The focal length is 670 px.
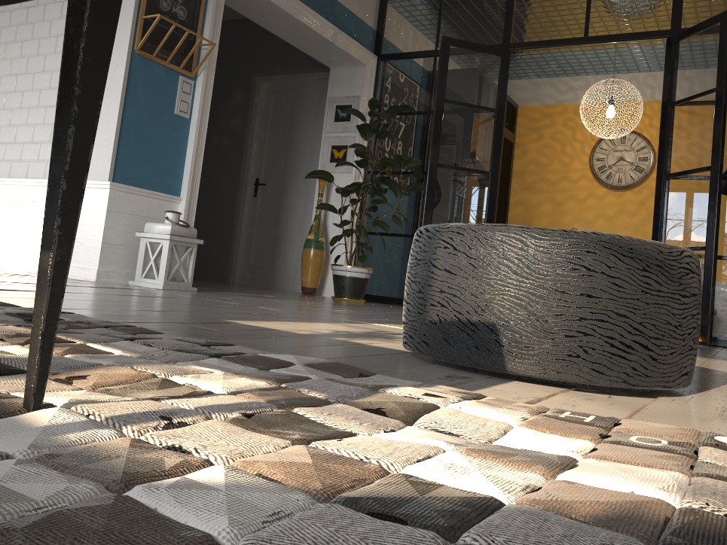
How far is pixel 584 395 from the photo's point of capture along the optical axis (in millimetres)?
1385

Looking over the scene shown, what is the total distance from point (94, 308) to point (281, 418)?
1.57 meters

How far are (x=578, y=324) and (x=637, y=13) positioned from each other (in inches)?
184

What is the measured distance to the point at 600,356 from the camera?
54.6 inches

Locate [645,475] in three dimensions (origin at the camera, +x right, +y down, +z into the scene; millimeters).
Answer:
(267, 192, 646)

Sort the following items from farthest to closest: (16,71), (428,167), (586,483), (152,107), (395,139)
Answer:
(395,139) → (428,167) → (16,71) → (152,107) → (586,483)

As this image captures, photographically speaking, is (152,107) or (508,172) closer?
(152,107)

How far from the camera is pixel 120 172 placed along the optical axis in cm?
400

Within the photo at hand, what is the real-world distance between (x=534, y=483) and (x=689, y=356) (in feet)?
3.53

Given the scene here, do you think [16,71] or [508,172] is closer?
[16,71]

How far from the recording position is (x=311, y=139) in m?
6.95

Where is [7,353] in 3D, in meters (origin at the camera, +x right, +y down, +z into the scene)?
(-0.50, 0.11, 0.96)

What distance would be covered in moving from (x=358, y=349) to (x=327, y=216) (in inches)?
183

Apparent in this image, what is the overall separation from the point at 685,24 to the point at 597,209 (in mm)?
3067

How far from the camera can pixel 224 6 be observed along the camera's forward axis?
7122 millimetres

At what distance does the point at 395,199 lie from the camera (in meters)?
6.15

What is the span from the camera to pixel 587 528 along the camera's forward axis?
49cm

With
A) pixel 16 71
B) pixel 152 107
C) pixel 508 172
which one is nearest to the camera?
pixel 152 107

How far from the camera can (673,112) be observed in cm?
490

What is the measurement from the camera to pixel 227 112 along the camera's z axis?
24.3 ft

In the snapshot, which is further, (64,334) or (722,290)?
(722,290)

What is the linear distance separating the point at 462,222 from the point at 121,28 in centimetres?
300

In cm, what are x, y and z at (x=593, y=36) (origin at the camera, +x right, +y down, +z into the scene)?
(188, -193, 530)
